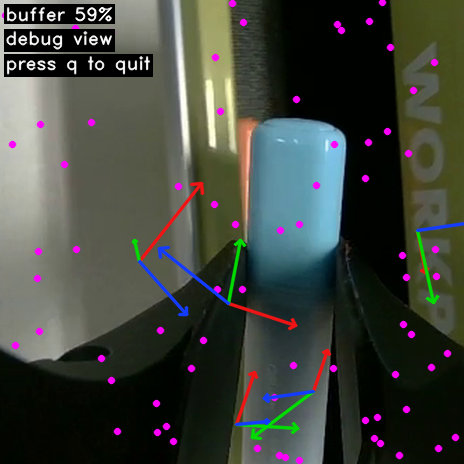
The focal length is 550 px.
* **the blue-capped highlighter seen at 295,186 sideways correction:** right by 0.2 cm
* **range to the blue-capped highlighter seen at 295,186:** 12.9 cm
